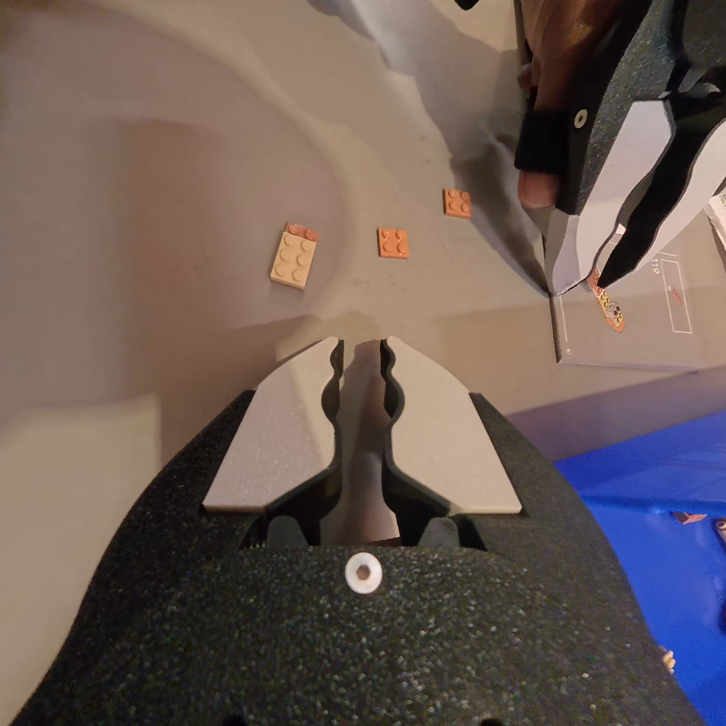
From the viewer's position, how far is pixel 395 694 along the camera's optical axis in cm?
3.8

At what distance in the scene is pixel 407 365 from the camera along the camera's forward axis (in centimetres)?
10.7

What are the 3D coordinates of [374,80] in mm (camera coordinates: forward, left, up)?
(184, -7, 170)

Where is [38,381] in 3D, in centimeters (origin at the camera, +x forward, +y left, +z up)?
(11.6, 12.4, -0.7)

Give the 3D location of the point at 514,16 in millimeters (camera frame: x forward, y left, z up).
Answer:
(229, -114, 260)

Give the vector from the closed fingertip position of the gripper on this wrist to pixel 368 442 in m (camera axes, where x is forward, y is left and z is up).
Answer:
(0.002, -0.003, -0.047)

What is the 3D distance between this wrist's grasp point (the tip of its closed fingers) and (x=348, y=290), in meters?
0.031

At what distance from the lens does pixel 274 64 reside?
16.7 cm

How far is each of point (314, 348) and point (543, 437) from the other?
14.1 centimetres

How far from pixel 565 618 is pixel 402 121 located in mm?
231

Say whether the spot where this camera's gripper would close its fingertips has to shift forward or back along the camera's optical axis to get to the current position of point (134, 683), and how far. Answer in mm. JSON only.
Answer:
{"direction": "back", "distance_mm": 105}

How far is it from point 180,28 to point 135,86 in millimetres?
43

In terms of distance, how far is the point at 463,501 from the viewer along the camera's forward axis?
0.065m

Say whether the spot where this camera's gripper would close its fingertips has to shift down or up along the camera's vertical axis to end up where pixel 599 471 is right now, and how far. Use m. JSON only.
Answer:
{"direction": "down", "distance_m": 0.057}

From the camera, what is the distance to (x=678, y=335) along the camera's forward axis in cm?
21.6

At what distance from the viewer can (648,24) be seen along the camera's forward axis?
9.8cm

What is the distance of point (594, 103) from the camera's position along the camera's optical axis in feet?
0.370

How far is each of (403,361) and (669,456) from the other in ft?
0.436

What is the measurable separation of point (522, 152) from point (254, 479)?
0.184m

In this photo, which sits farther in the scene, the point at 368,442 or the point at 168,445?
the point at 368,442

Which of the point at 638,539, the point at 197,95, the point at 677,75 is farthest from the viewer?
the point at 638,539

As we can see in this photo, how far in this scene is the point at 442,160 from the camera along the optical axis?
0.187 m

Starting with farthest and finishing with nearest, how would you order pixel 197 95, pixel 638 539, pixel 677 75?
pixel 638 539
pixel 197 95
pixel 677 75

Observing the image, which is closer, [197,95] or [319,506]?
[319,506]

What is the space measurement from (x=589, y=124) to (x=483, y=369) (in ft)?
0.362

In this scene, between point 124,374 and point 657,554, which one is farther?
point 657,554

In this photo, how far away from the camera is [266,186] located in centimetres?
15.4
